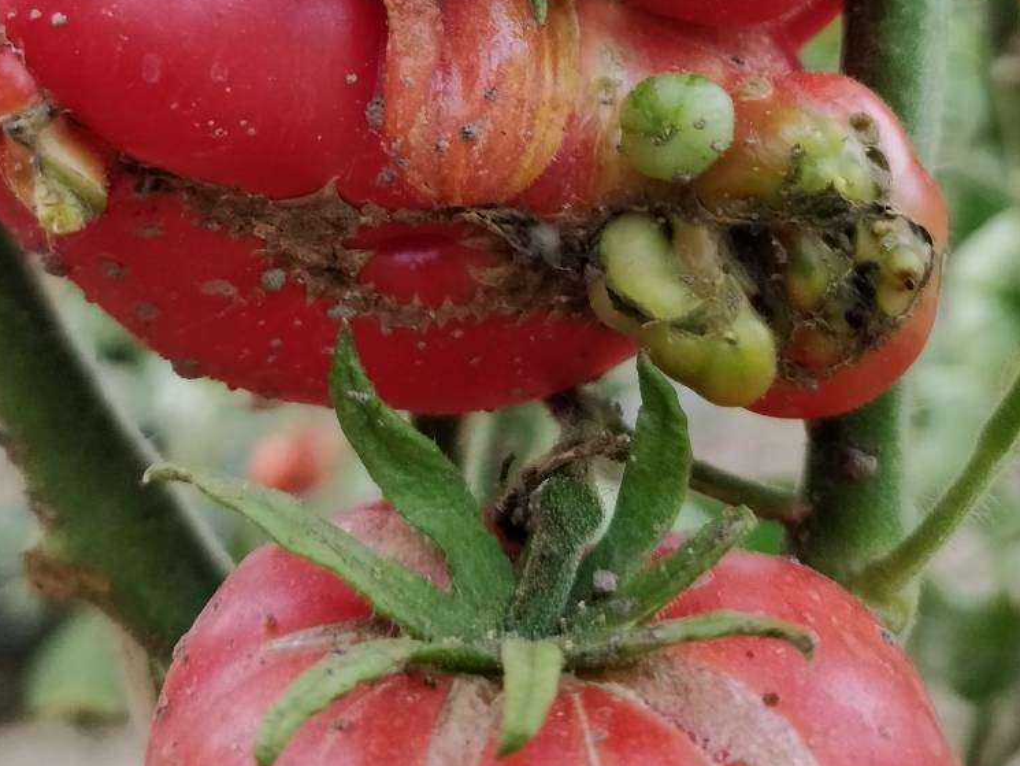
Quick one: the surface at x=861, y=36 or the green sepal at x=338, y=555, which is farther out from the camera? Use a full sentence. -> Looking at the green sepal at x=338, y=555 and the surface at x=861, y=36, the one further back is the surface at x=861, y=36.
Depth reading at the surface at x=117, y=126? Use a full sentence. -> In this image, the depth of the surface at x=117, y=126 is roughly 24 centimetres.
From the camera, how far is the surface at x=271, y=4? Use a full sentence. -> The camera depth at the surface at x=271, y=4 is 24 centimetres.
Tell me the distance from the viewpoint to the surface at x=833, y=469. Use a full sentence. -> In this image, the depth of the surface at x=833, y=469 is roughly 28 centimetres.
Judging from the image, how far is the surface at x=117, y=126 from the green sepal at x=338, y=555? Use a full sentence. -> The 3D distance between the surface at x=117, y=126 and the green sepal at x=338, y=555 comes to 4 centimetres.
What's the straight distance from the surface at x=271, y=4 over to the surface at x=861, y=36? Use a full sentence. -> The real-world distance between the surface at x=271, y=4 and the surface at x=861, y=36 is approximately 8 centimetres.
